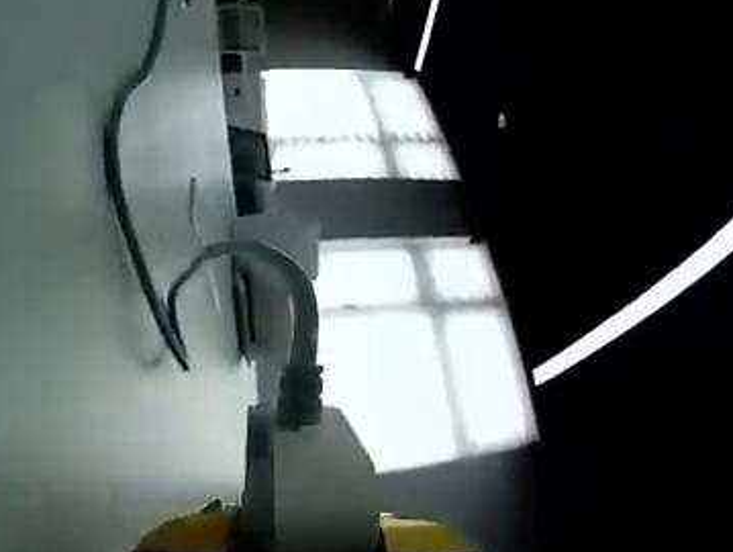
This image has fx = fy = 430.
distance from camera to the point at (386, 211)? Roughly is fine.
11 ft
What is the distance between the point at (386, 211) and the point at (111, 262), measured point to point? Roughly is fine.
11 ft
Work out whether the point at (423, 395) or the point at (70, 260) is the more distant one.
The point at (423, 395)
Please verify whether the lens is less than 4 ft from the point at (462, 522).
No
